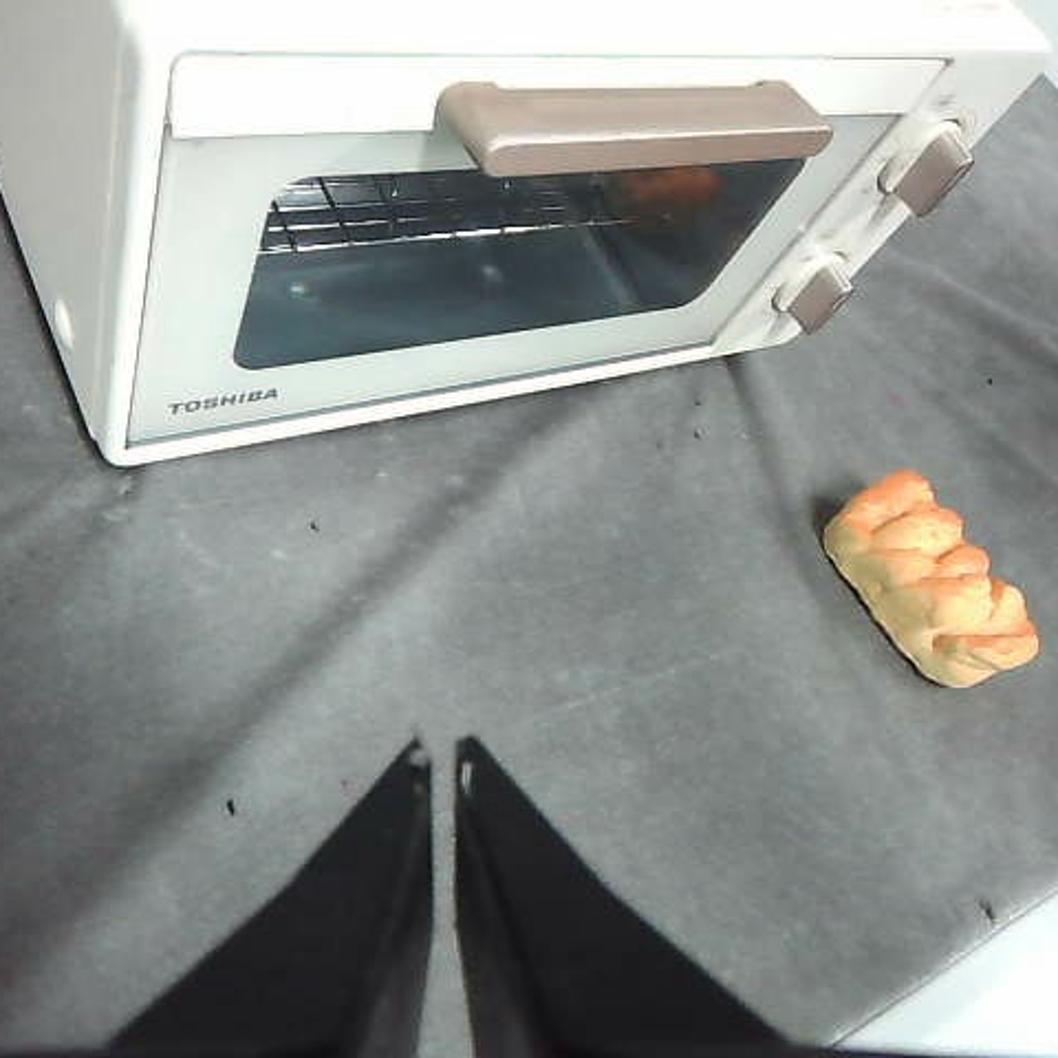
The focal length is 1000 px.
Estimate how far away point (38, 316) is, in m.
0.421
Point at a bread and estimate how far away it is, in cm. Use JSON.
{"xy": [959, 622], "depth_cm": 45.1}
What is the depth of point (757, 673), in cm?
45.1
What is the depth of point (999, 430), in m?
0.613
